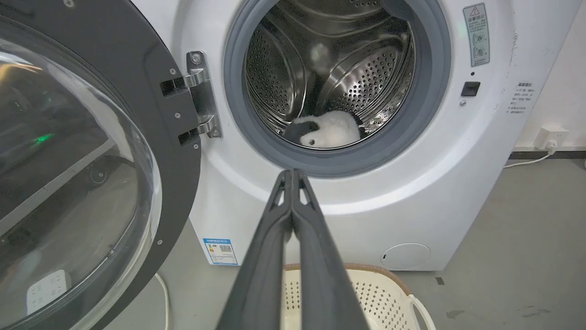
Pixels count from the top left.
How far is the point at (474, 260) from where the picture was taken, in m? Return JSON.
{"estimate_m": 0.599}
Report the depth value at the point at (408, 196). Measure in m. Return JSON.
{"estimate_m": 0.421}
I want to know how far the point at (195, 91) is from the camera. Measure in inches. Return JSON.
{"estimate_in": 13.9}
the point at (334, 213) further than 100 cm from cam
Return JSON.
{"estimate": false}
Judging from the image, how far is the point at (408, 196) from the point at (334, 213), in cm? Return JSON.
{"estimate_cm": 14.5}
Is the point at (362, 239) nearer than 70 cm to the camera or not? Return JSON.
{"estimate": true}
